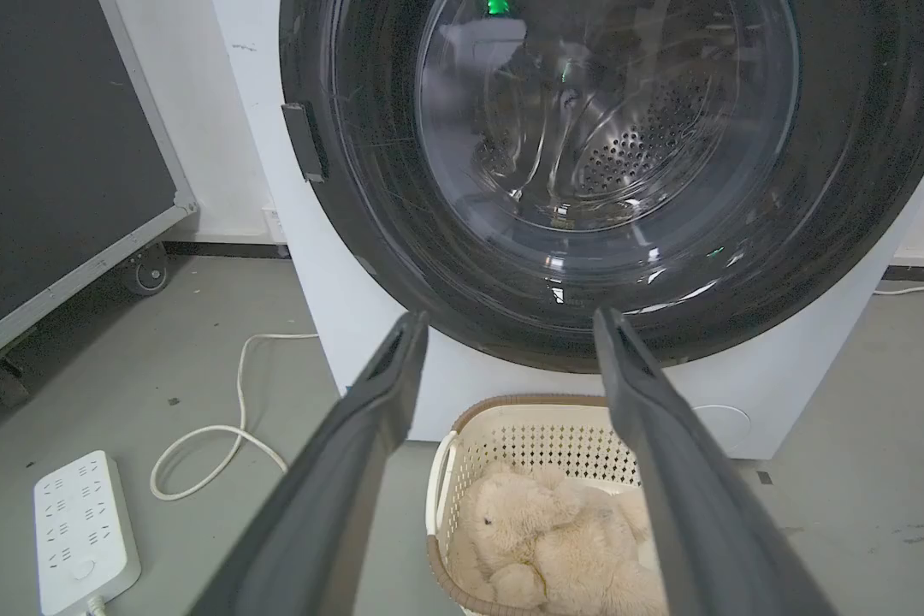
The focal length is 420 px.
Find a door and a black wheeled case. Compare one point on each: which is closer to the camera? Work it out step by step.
Door: pixel (868, 171), depth: about 30.0 cm
Black wheeled case: pixel (62, 162), depth: about 73.0 cm
Depths: 30.0 < 73.0
Answer: door
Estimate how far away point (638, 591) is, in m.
0.40
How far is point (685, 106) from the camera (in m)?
0.36
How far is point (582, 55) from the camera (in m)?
0.34
